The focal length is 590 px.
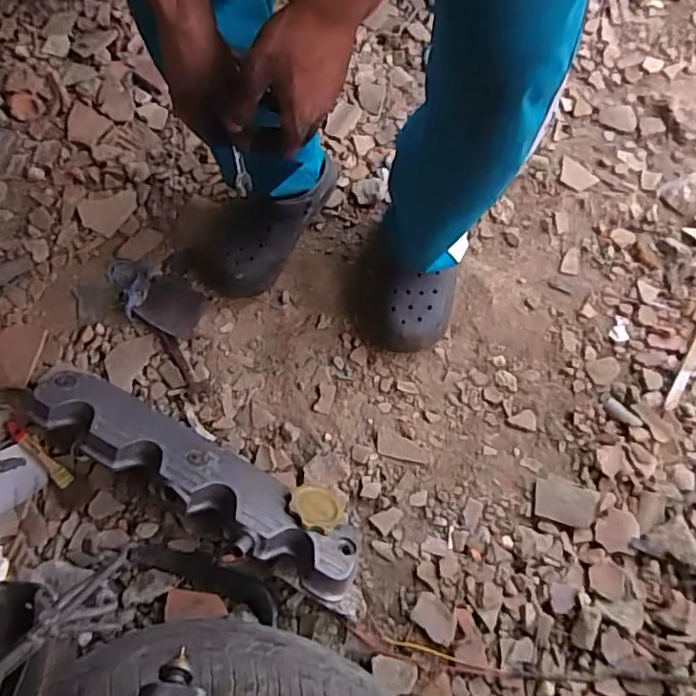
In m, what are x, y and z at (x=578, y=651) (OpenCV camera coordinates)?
(0.288, 0.380, 0.775)

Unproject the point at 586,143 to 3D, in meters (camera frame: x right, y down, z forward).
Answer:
(0.411, -0.355, 1.034)

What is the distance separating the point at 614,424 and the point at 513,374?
0.496 ft

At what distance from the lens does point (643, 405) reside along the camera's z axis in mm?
868

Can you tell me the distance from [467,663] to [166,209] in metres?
0.795

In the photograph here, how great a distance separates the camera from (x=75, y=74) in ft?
3.355

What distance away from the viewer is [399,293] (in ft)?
2.803

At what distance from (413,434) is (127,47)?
2.857 feet

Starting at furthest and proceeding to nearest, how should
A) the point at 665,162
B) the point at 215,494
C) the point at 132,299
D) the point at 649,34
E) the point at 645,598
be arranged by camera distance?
1. the point at 649,34
2. the point at 665,162
3. the point at 132,299
4. the point at 645,598
5. the point at 215,494

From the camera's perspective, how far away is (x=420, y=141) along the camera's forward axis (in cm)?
65.8

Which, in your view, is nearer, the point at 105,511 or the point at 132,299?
the point at 105,511

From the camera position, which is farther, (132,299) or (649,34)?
(649,34)

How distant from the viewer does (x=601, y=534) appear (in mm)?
818

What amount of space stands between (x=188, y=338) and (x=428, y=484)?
0.412m

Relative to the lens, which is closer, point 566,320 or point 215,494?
point 215,494

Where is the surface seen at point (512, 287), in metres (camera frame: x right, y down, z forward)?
(0.252, -0.095, 0.920)

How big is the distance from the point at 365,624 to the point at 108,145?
85.7 centimetres

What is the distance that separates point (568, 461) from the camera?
2.803 ft

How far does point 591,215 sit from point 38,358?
35.58 inches

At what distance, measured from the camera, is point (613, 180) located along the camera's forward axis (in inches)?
39.45

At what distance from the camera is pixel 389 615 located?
76.9 centimetres

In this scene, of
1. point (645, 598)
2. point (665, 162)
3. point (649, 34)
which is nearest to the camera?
point (645, 598)

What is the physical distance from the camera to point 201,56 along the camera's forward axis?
0.445 meters
